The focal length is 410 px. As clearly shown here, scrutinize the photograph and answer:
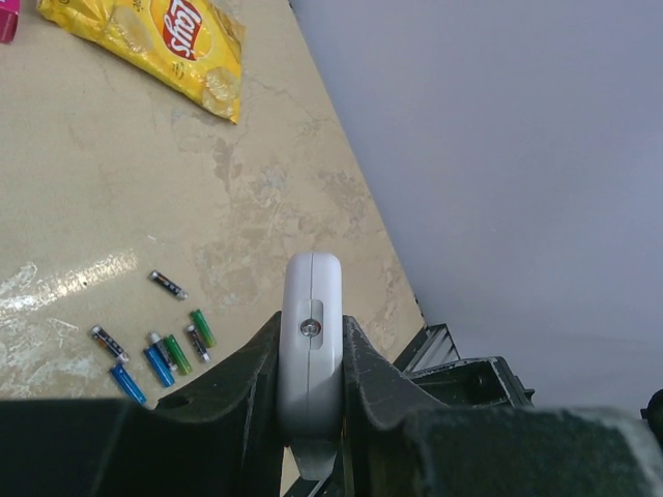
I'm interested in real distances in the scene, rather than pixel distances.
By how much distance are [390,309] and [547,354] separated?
0.289 m

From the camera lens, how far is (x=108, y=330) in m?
0.365

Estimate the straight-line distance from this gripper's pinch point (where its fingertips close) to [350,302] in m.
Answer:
0.484

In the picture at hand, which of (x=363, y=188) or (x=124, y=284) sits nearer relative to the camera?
(x=124, y=284)

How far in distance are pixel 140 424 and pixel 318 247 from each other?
1.849 ft

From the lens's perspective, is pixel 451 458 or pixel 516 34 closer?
pixel 451 458

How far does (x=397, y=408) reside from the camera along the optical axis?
6.8cm

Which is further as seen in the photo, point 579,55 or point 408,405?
point 579,55

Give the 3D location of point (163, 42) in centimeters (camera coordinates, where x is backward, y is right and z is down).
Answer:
(-46.2, -20.3, -24.2)

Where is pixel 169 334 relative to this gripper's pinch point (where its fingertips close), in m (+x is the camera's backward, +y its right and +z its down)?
(-0.250, -0.159, 0.058)

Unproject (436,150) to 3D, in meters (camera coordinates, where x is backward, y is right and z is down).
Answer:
(-0.696, 0.170, -0.175)

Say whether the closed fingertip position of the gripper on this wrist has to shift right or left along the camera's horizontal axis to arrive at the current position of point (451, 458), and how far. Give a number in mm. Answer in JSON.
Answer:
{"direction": "right", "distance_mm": 17}

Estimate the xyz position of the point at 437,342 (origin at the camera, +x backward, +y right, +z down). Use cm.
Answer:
(-78.1, 19.3, 17.5)

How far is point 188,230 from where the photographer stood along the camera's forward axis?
450 millimetres

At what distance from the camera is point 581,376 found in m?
0.682

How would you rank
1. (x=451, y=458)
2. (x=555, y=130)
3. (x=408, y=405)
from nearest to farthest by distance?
(x=451, y=458), (x=408, y=405), (x=555, y=130)

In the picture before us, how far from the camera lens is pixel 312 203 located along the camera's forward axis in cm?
61.7

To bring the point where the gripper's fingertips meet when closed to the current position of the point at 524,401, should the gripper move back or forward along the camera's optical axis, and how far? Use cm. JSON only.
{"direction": "forward", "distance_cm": 4.4}

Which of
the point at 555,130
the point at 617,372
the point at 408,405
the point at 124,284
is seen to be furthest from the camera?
the point at 617,372

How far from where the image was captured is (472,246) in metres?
0.716

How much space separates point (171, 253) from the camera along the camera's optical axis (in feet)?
1.405

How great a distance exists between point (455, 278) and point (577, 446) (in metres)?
0.751

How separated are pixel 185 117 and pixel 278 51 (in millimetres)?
246

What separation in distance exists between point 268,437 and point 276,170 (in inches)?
20.17

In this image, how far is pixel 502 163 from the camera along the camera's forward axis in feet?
2.107

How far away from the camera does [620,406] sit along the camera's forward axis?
663 millimetres

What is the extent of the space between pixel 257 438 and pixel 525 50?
2.162 ft
